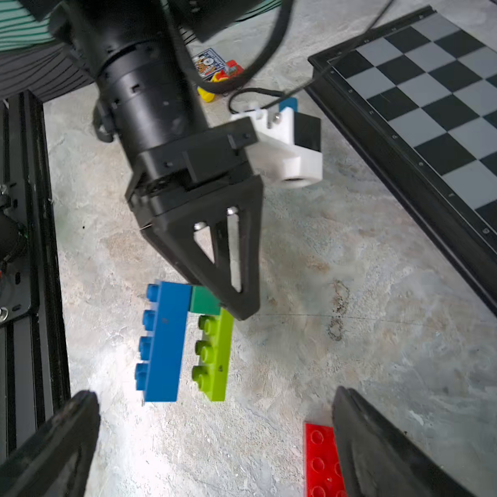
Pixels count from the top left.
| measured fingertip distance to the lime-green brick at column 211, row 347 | 7.7 centimetres |
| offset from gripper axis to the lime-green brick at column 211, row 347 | right by 0.1 centimetres, then down by 4.1 centimetres |
